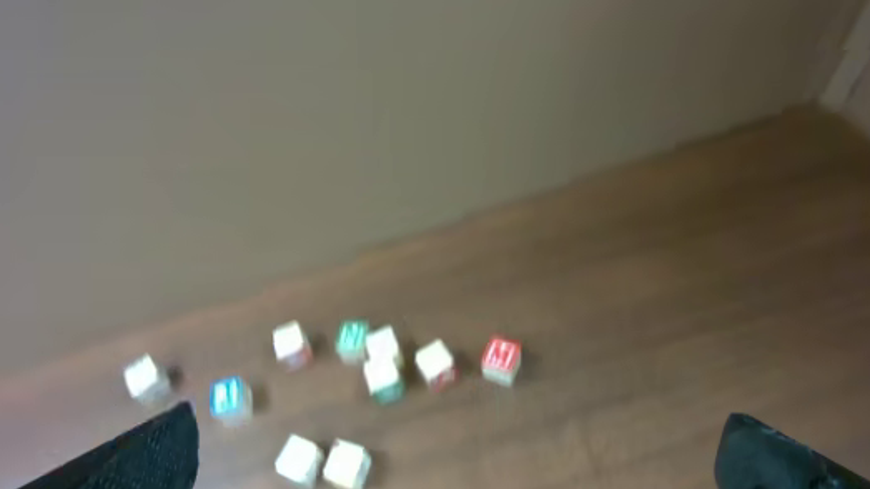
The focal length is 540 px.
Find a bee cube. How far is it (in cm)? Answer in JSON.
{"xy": [293, 353], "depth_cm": 57.0}
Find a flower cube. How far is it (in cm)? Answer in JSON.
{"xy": [346, 473], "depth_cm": 47.5}
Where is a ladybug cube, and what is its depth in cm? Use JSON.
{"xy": [501, 360], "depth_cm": 51.9}
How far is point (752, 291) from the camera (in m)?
0.554
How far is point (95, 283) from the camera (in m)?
0.595
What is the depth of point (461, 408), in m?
0.525
